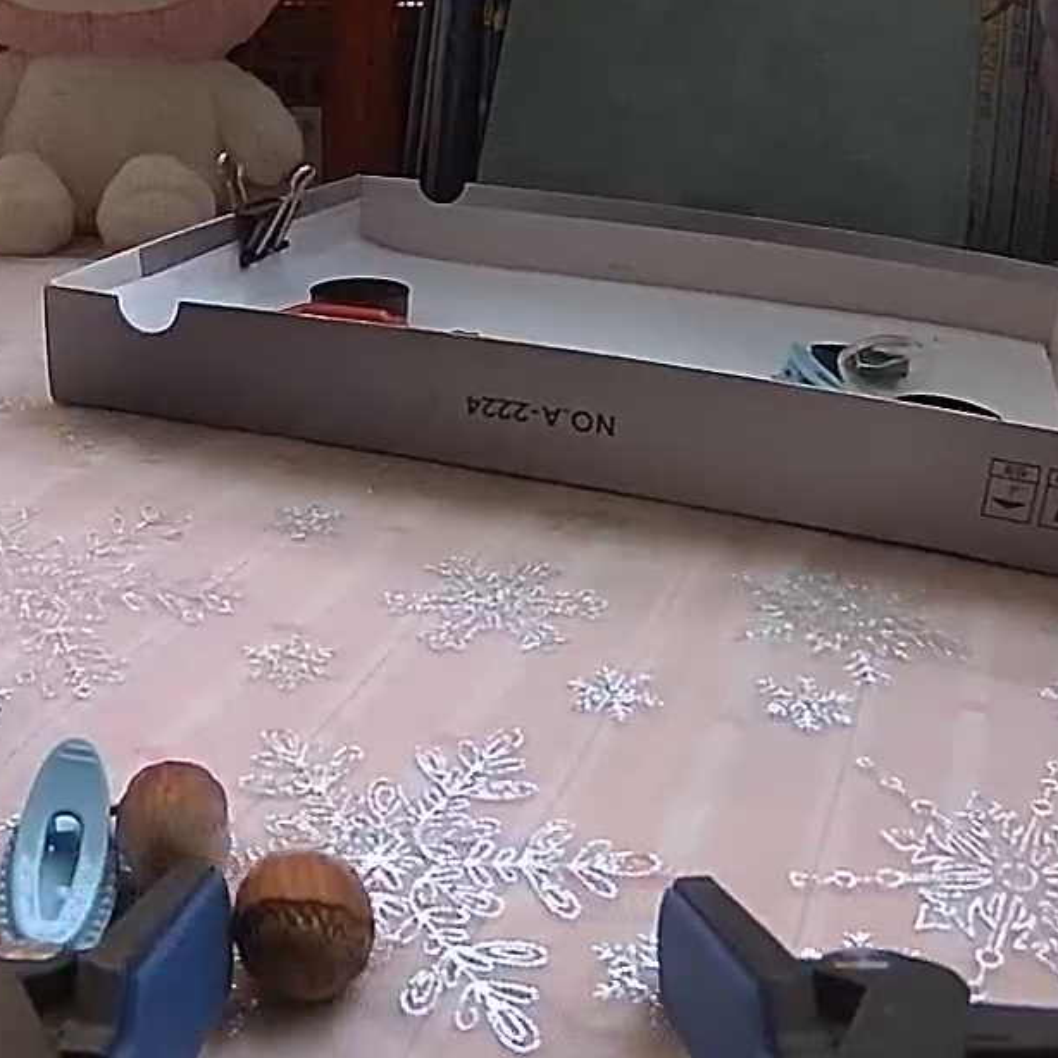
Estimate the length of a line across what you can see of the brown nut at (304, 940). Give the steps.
True size ≈ 2.0 cm
Edge pixels: (304, 850), (304, 1001)
Size in pixels = 1001 - 850 = 151 px
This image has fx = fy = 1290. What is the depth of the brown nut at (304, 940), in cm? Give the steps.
Depth = focal length * true size / size in pixels = 1290 * 2.0 / 151 = 17.1 cm
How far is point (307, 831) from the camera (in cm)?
19.8
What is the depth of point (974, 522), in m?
0.28
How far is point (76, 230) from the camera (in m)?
0.55
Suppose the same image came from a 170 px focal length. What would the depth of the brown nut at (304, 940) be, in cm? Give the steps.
Depth = focal length * true size / size in pixels = 170 * 2.0 / 151 = 2.3 cm
